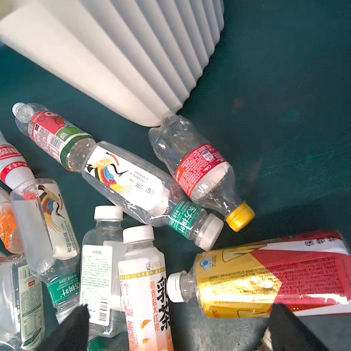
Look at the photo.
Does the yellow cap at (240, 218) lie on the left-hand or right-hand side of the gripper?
right
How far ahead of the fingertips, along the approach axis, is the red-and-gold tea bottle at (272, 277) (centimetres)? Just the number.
8.7
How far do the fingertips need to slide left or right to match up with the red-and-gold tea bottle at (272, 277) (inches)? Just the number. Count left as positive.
-3.5
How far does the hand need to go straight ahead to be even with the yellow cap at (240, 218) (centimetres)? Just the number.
14.4
